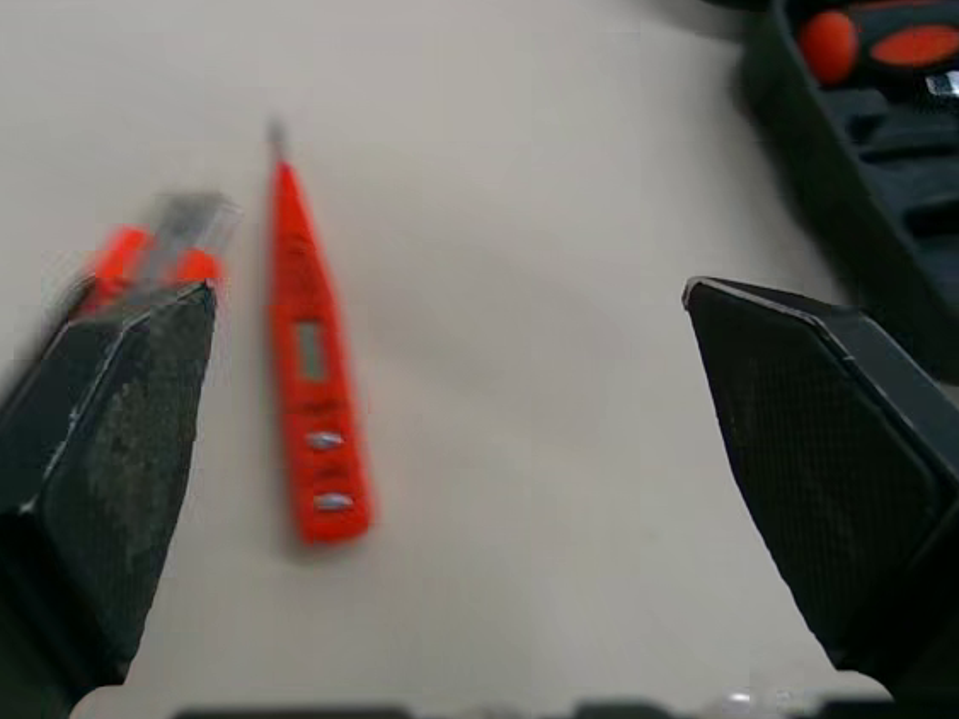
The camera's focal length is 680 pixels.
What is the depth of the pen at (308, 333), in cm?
19.9
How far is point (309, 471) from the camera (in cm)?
17.8
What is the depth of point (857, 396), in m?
0.064
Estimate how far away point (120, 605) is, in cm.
6.6
